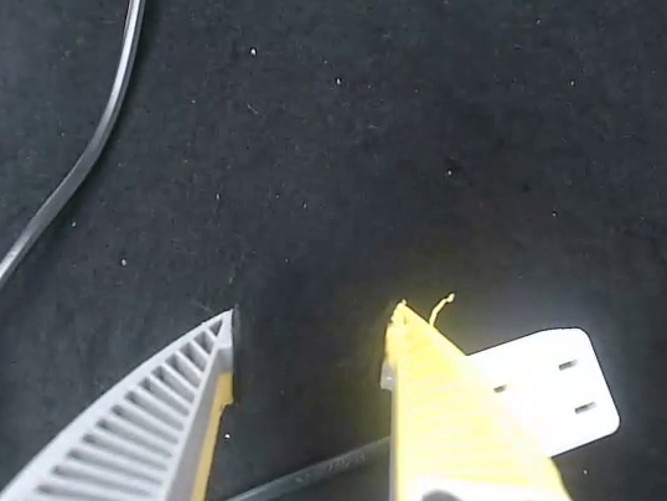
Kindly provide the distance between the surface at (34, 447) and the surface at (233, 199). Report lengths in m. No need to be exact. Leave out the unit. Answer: 0.09
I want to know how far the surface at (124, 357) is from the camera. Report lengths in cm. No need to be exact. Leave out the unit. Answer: 16
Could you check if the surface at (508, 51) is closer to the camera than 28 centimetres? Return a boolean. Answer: True
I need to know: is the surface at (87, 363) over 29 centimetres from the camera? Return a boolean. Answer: False
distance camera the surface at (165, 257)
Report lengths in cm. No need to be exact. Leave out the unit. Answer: 16
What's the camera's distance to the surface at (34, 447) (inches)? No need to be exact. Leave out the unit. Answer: 6
